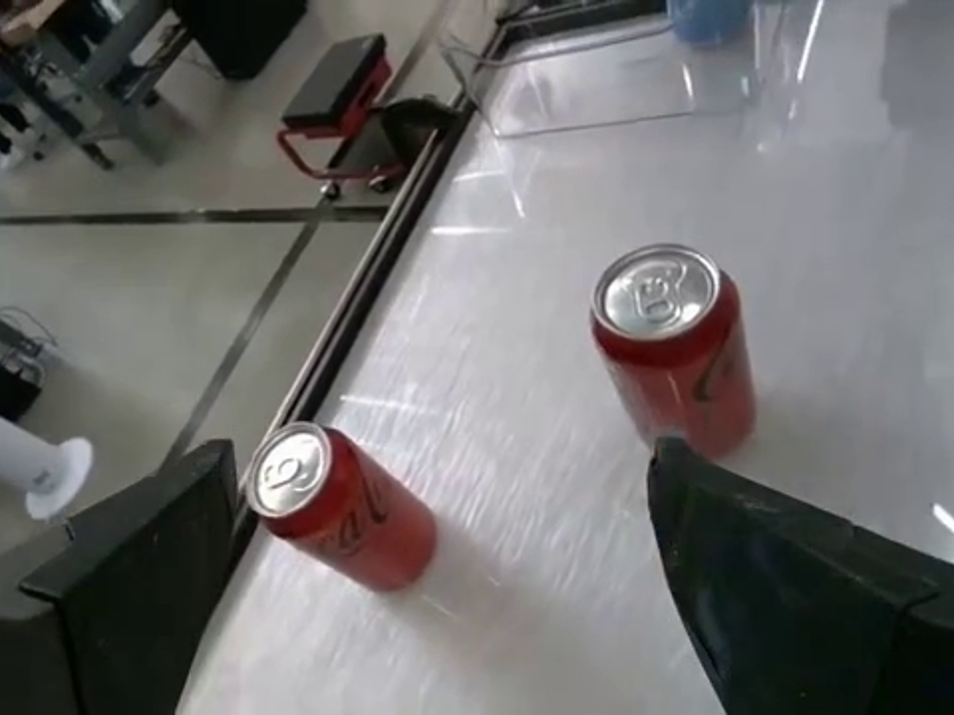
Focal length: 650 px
Operator: Longest side of the red can at pixel column 666, row 296 — how long (inches)?
Robot: 3.8 inches
Operator: Grasp planning: width of the red can at pixel column 666, row 296 (inches)?
Robot: 2.3 inches
Operator: Work out how far the red can at pixel column 666, row 296 is from the camera's viewpoint. Use inches.
Robot: 11.3 inches
